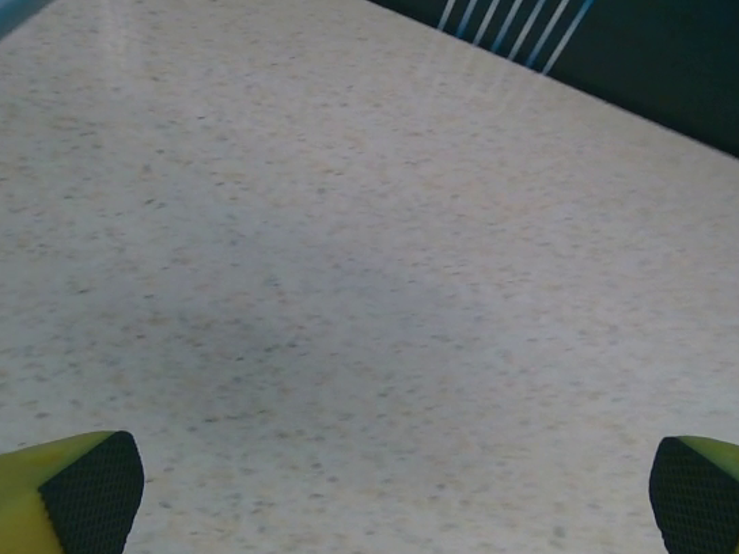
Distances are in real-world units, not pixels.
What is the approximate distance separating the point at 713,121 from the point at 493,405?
42.1cm

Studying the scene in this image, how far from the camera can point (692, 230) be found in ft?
1.406

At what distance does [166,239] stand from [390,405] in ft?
0.492

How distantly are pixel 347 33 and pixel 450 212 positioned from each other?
20.1 centimetres

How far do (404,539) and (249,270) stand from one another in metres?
0.157

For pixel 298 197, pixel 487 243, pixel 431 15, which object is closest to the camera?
pixel 298 197

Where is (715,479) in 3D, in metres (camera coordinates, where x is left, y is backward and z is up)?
(-0.050, -0.074, -0.029)

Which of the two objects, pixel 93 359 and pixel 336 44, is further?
pixel 336 44

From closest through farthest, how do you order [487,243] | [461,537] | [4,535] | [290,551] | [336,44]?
[4,535] < [290,551] < [461,537] < [487,243] < [336,44]

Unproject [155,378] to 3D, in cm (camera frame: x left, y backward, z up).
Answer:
(9.9, -24.9, -4.7)

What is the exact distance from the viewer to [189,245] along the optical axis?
0.959 ft

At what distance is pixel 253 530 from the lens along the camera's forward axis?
8.86 inches

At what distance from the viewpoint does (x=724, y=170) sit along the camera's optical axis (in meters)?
0.496

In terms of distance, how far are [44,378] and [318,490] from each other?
13.1 cm

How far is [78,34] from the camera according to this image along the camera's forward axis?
35.9 cm

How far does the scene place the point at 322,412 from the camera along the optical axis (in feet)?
0.857

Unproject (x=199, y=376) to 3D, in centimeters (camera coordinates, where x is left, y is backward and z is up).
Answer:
(8.1, -25.4, -4.7)

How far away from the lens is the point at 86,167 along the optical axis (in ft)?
0.990

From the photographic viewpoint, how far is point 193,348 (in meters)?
0.261

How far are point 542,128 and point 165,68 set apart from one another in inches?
11.94

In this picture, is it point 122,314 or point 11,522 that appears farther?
point 122,314

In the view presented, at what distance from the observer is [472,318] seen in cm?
31.7

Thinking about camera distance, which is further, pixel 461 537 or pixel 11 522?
pixel 461 537
